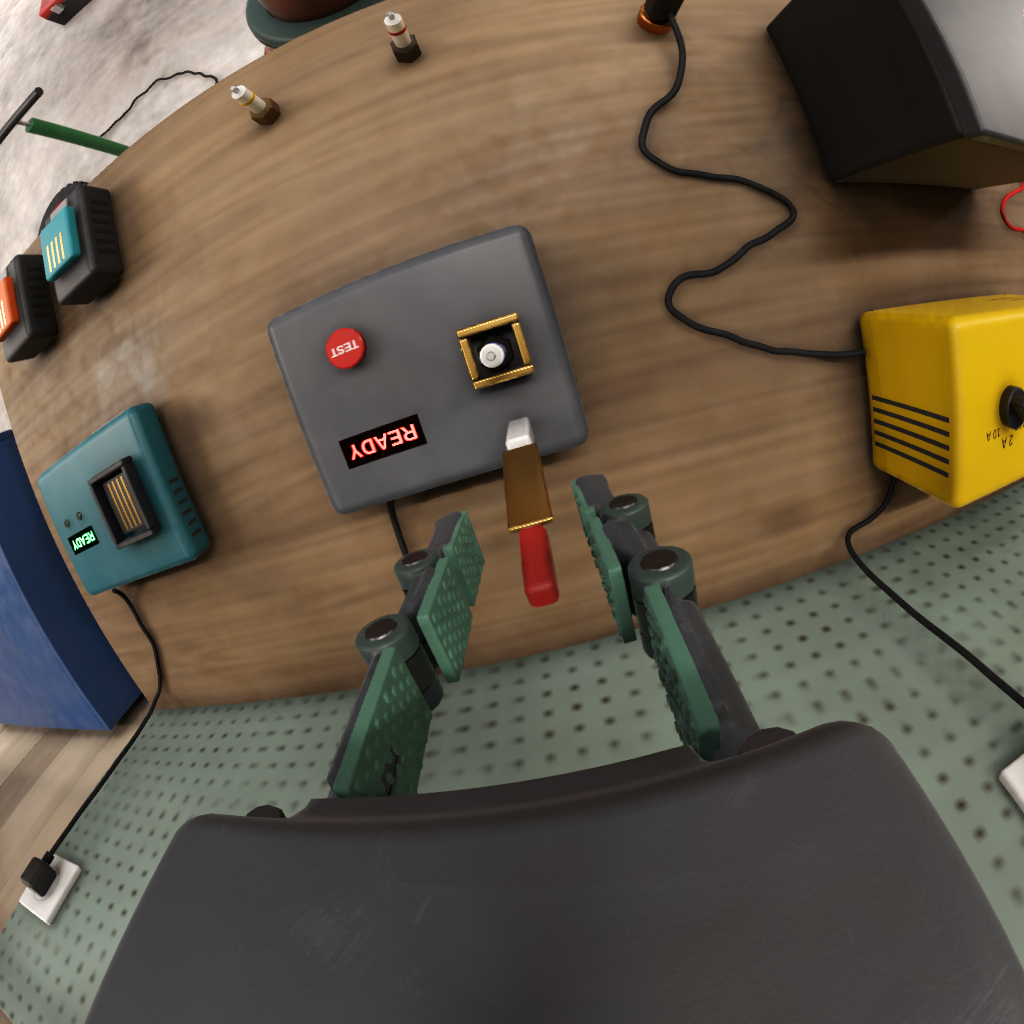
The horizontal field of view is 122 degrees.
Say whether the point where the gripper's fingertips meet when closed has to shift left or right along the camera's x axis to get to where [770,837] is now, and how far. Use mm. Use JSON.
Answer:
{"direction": "right", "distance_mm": 16}

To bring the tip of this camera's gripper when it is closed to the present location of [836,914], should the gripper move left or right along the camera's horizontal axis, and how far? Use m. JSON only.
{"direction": "right", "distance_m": 0.019}

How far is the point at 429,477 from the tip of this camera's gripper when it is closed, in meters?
0.18

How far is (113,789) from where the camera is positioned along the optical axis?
1.212 feet

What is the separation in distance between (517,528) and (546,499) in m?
0.02

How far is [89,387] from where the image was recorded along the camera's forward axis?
0.36m

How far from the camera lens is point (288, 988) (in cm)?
2.4

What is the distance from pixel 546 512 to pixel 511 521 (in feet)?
0.05

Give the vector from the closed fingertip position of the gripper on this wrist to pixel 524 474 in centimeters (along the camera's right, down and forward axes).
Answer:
(0.1, -3.0, 6.2)

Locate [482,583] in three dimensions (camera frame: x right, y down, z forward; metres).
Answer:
(-0.027, 0.065, 0.430)

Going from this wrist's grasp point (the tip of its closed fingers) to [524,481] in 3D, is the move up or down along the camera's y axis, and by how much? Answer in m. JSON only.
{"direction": "up", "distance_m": 0.026}

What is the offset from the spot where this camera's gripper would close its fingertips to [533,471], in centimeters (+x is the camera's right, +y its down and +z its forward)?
(0.5, -3.2, 6.2)

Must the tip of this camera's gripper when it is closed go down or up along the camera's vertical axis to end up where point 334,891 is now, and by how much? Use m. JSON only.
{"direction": "down", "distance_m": 0.026}

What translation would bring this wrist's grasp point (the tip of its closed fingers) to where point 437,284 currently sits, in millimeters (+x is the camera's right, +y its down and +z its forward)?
(-54, -160, 115)

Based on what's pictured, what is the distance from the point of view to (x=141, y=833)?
0.30 meters

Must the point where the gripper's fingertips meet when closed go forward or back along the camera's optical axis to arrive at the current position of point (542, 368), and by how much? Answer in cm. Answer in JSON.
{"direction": "forward", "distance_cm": 13.4}

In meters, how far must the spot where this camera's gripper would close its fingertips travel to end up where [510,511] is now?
0.04

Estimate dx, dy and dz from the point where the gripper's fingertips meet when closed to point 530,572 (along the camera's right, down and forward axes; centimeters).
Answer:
(0.2, 1.0, 0.7)

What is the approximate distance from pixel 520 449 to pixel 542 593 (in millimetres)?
104

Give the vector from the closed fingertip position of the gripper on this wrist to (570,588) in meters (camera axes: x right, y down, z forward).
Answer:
(0.048, 0.058, 0.260)
